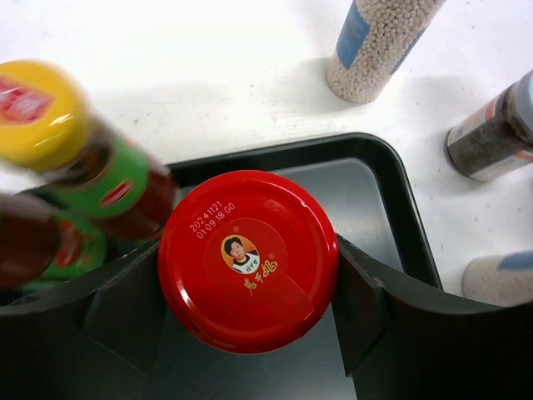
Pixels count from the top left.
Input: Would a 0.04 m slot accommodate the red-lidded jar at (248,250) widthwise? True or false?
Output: false
